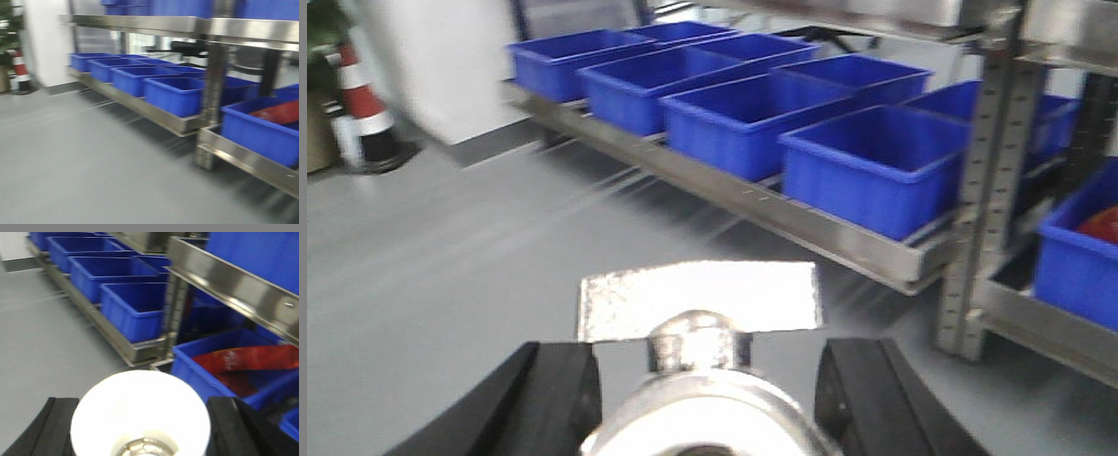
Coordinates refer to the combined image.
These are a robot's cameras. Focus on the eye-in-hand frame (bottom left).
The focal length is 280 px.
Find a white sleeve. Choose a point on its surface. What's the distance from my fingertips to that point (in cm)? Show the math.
Where the fingertips would meet: pixel (143, 411), depth ≈ 12.0 cm
White sleeve: pixel (140, 415), depth ≈ 10.8 cm
Forward = object depth − fingertip depth = 10.8 − 12.0 = -1.2 cm
Right of the fingertips ≈ -0.1 cm
Down from the fingertips ≈ -0.1 cm
Distance = √(forward² + right² + down²) = √((-1.2)² + (-0.1)² + (-0.1)²) = 1.2 cm
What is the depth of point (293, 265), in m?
0.635
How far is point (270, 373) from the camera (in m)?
1.178
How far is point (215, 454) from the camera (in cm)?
9.7
